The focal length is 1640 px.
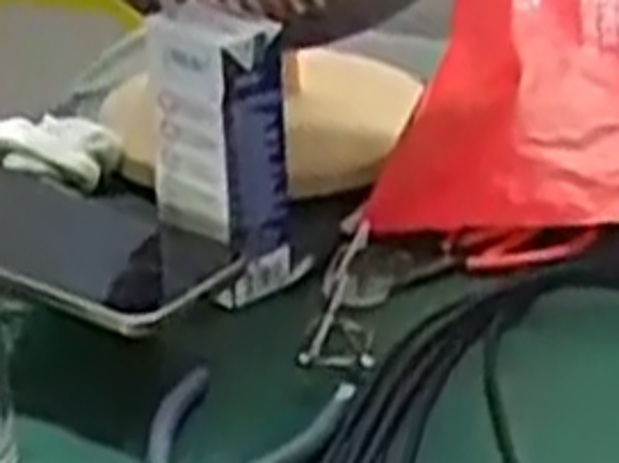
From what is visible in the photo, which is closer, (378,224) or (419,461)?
(419,461)

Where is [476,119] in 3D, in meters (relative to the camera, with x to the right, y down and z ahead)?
(0.081, -0.055, 0.808)

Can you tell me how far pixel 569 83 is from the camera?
0.835 meters

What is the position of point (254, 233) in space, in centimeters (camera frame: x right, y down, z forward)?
(-2.5, 0.1, 74.5)

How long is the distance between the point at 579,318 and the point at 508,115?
0.418ft

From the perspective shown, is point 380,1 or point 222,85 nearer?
point 222,85

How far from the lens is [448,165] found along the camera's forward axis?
0.802m

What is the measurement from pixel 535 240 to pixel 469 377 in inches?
4.56

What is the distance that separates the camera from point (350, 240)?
2.600ft

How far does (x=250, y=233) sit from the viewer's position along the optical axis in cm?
74.7

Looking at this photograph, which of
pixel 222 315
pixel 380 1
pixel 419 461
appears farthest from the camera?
pixel 380 1

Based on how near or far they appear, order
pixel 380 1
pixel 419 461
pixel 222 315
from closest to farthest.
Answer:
pixel 419 461 → pixel 222 315 → pixel 380 1

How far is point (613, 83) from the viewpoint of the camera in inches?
33.04

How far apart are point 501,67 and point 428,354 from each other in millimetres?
208

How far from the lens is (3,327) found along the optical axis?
2.249 ft

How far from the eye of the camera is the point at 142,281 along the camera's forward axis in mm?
722

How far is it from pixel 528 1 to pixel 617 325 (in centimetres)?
22.1

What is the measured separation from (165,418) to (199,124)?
148 mm

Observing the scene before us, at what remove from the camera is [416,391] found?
0.678 m

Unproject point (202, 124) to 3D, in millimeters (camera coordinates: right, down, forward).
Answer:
(-48, -48, 735)

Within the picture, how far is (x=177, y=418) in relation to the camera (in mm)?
648

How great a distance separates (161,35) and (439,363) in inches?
7.86
